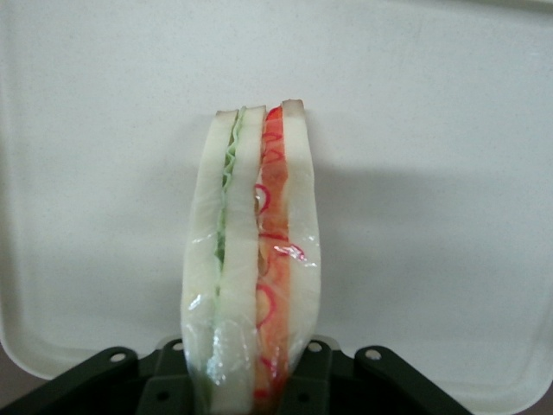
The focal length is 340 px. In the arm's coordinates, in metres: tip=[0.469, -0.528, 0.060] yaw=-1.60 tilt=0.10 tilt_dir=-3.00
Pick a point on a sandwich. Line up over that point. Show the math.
Sandwich: pixel (251, 260)
Where the gripper would land: (258, 269)
Error right in the picture ≈ 0.004 m
Error up in the picture ≈ 0.050 m
Picture right, in the arm's axes = (cos(yaw), sin(yaw)) = (cos(-1.60), sin(-1.60)) = (-0.029, -1.000)
Picture up, in the arm's axes = (-sin(yaw), cos(yaw)) = (1.000, -0.029)
Move = error right × picture right + error up × picture up = 0.004 × (-0.029, -1.000) + 0.050 × (1.000, -0.029) = (0.050, -0.005) m
Goal = tip + move = (0.469, -0.528) + (0.050, -0.005) = (0.519, -0.533) m
Length of the move = √(0.050² + (-0.005)²) = 0.050 m
Lined up before moving (within 0.02 m)? 0.050 ≥ 0.02, so no
